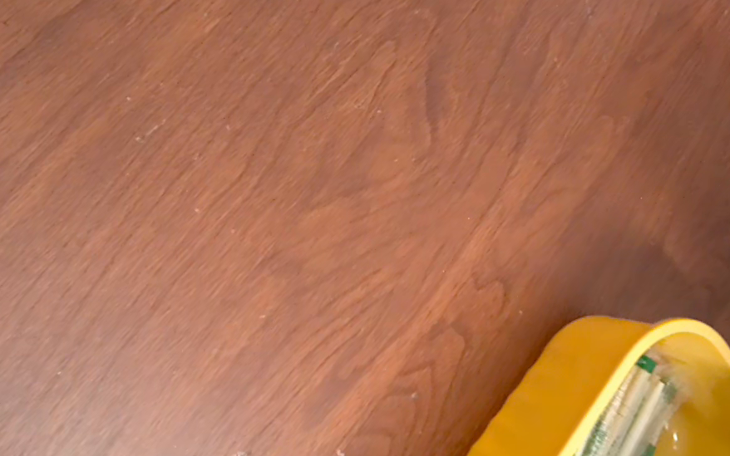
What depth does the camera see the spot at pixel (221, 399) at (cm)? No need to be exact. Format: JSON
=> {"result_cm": 24}
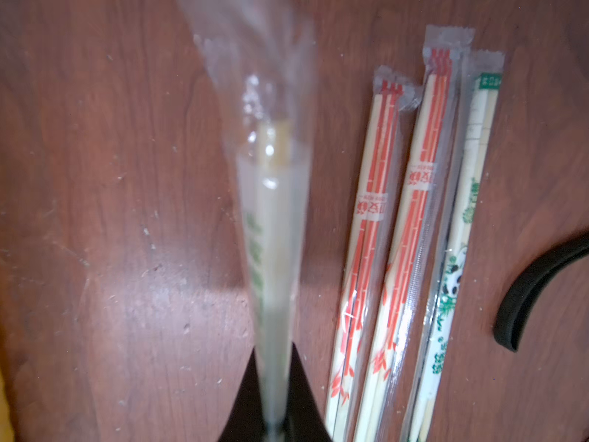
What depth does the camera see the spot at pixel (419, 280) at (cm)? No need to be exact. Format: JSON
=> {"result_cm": 13}
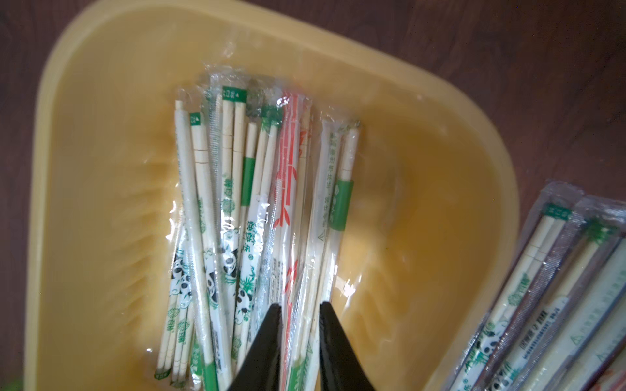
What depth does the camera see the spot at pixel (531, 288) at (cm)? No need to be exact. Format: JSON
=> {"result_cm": 14}
